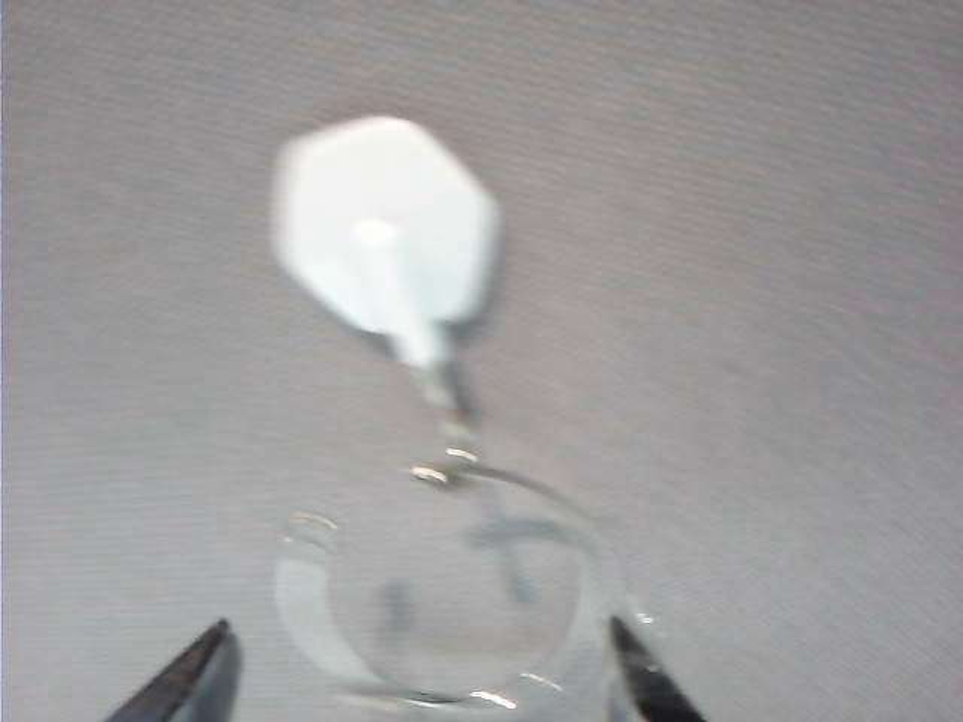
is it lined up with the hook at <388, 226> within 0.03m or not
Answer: No.
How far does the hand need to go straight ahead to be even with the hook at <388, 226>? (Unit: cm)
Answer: 3.3cm.
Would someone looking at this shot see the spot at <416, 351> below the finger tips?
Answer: No.
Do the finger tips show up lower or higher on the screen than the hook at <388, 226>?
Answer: Lower.
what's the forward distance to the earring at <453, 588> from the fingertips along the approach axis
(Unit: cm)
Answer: 2.5cm.
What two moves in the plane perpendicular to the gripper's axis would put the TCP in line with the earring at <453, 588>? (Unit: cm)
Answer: 0.2cm to the right, 2.3cm down.
